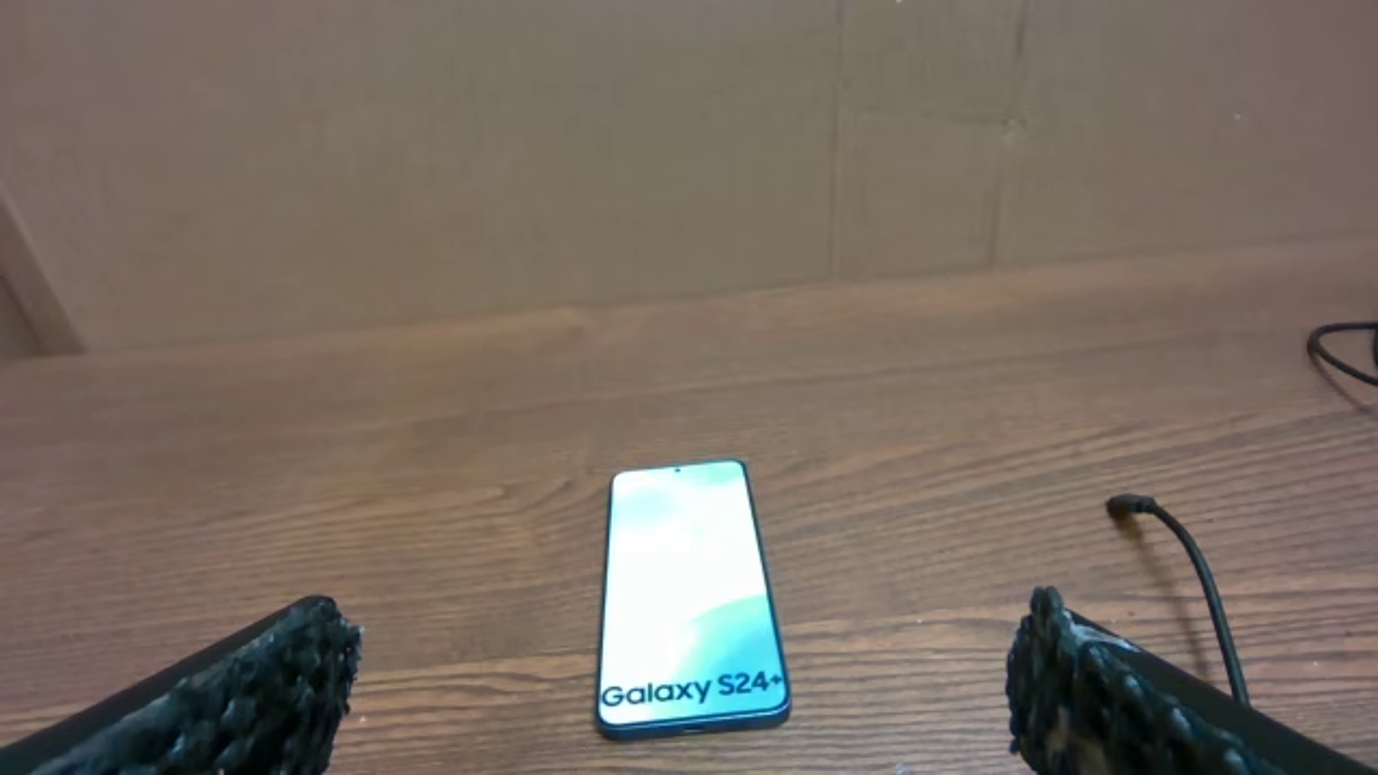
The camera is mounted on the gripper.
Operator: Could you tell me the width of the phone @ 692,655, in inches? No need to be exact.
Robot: 3 inches.
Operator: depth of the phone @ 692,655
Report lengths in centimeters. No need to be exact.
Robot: 28 centimeters.
